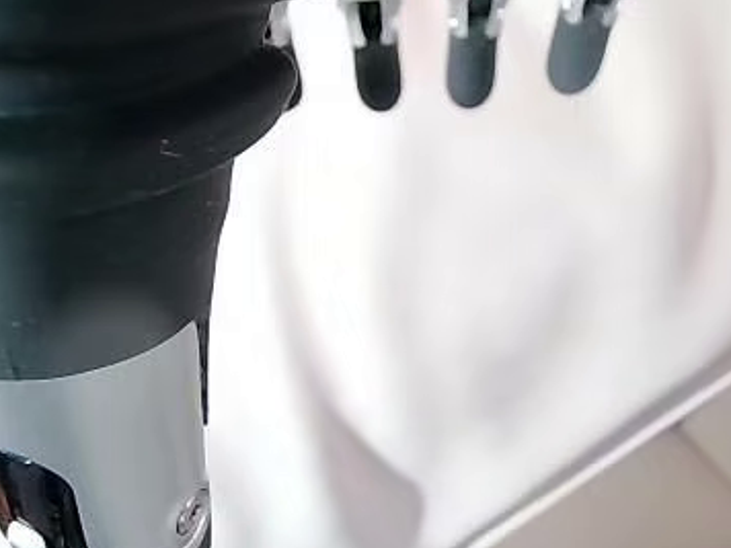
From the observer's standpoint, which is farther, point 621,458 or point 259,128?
point 621,458

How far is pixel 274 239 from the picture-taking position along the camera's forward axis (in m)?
0.277

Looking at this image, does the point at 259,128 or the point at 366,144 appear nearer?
the point at 259,128

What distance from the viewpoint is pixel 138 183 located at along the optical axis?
54mm

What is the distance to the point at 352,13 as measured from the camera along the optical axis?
140 millimetres

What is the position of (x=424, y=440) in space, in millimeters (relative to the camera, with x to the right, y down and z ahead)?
(30, 83, 325)

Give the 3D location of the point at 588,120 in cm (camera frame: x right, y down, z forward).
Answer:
(8.8, -6.1, 25.4)

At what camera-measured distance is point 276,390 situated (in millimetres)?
294

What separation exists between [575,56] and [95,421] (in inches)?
5.78

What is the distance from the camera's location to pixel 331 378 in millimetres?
293

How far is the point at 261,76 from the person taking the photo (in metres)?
0.064

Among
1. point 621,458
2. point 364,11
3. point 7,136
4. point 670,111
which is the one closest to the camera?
point 7,136

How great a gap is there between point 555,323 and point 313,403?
117 millimetres

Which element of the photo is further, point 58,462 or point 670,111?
point 670,111

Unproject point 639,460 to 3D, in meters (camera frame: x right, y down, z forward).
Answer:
(0.161, 0.110, 0.380)

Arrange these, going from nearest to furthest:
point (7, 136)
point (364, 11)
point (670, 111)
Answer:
1. point (7, 136)
2. point (364, 11)
3. point (670, 111)

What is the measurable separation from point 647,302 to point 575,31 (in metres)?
0.175

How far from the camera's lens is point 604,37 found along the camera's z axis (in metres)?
0.160

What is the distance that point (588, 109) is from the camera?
0.829ft

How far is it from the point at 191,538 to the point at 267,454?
23.5cm

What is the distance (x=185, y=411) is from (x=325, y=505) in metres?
0.287

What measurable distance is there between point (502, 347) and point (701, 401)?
5.85 inches

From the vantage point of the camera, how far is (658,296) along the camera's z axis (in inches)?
11.65
